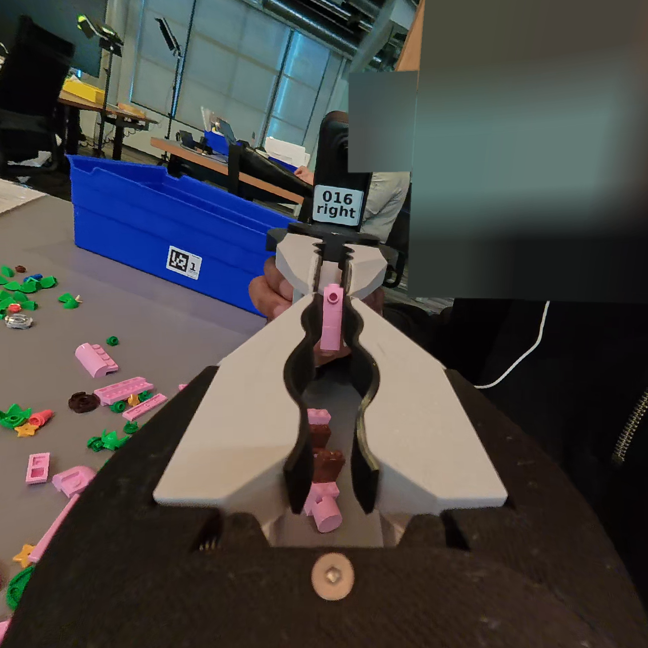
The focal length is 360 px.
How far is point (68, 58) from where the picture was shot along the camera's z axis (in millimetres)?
1862

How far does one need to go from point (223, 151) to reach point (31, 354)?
2336 mm

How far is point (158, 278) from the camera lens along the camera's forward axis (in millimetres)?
456

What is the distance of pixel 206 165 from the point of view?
1.589m

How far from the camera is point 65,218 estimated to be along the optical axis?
0.530 m

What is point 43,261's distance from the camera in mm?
392

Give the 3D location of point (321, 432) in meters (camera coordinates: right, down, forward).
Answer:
(-0.001, 0.072, 0.233)

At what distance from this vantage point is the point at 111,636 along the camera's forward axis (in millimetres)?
45

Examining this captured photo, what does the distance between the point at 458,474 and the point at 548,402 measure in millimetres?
236

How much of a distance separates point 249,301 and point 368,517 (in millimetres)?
297

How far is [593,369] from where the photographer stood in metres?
0.232

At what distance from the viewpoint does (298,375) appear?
3.87 inches

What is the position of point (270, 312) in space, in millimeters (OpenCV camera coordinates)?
(-37, -8, 252)

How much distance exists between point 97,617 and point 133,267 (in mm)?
473

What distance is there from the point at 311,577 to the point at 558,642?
3.2 centimetres

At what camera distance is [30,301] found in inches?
12.17

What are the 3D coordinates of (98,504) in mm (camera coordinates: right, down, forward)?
(-39, 32, 64)

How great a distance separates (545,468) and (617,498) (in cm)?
19.0
